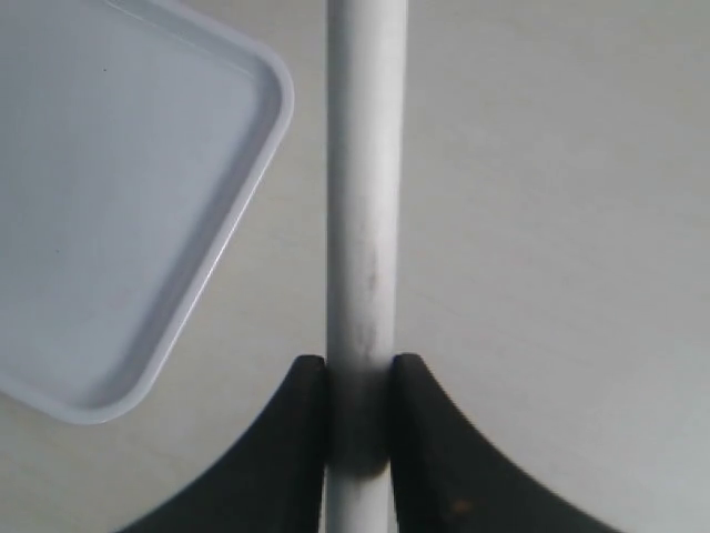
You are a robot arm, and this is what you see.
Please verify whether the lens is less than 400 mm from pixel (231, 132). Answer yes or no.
yes

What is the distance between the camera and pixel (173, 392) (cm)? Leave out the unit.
25.1

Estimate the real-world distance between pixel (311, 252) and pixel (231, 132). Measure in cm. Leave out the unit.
7.0

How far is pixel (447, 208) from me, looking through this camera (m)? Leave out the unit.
0.266

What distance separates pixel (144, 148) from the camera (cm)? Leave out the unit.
26.4

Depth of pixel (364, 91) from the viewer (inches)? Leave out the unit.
3.7

